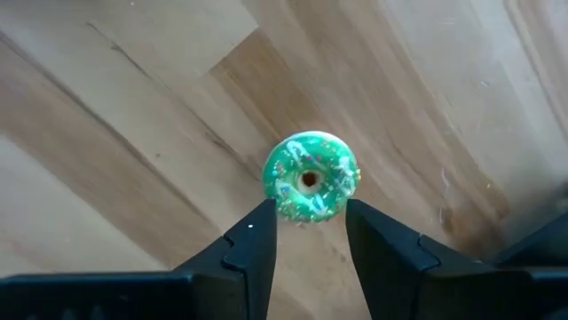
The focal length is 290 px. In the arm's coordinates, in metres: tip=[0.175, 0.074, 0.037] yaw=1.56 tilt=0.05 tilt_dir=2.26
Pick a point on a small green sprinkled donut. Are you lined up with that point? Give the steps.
Small green sprinkled donut: at (311, 172)
Going straight down, the gripper lands at: (308, 175)
Offset right in the picture ≈ 0.002 m
Offset up in the picture ≈ 0.001 m
Picture right, in the arm's axes = (cos(yaw), sin(yaw)) = (cos(1.56), sin(1.56)) = (0.011, 1.000)
Picture up, in the arm's axes = (-sin(yaw), cos(yaw)) = (-1.000, 0.011)
Move = offset right · picture right + offset up · picture up = 0.002 · (0.011, 1.000) + 0.001 · (-1.000, 0.011) = (-0.001, 0.002) m
Target = tip + move = (0.175, 0.074) + (-0.001, 0.002) = (0.174, 0.076) m
Length of the move = √((-0.001)² + 0.002²) = 0.002 m
Lined up (within 0.02 m)? 0.002 < 0.02, so yes
